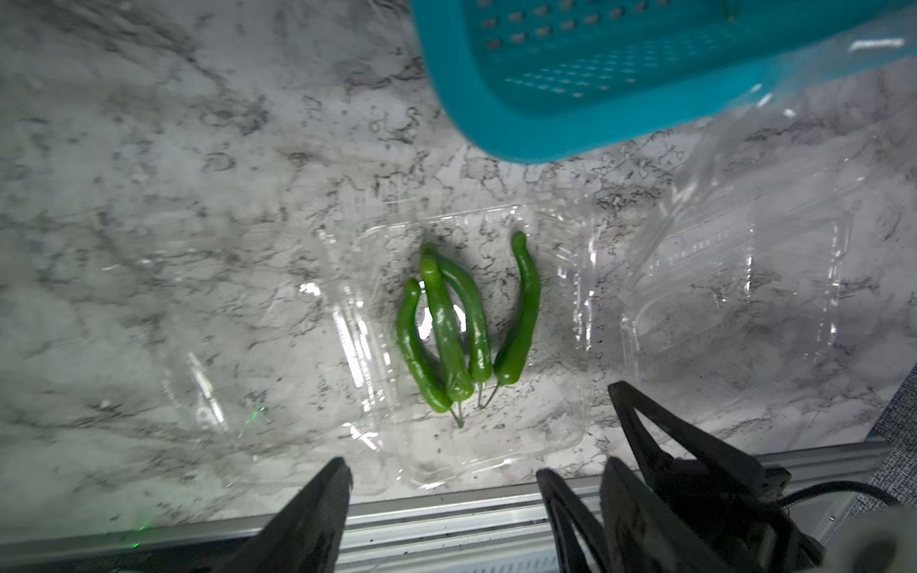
**Question:** How far is the container seen at (x=533, y=420) from where the fingertips are? Roughly is fine. Say it as you would aloud.
**Answer:** Twenty-one centimetres

**Question:** How big is the sideways gap from the hand to the small green pepper seen at (x=418, y=363), and which way? Roughly is fine. Say it as you would aloud.
**Answer:** Left: three centimetres

**Question:** How far must the end effector move forward until its tips are level with the small green pepper seen at (x=418, y=363)? Roughly is fine. Say it as you would aloud.
**Answer:** Twelve centimetres

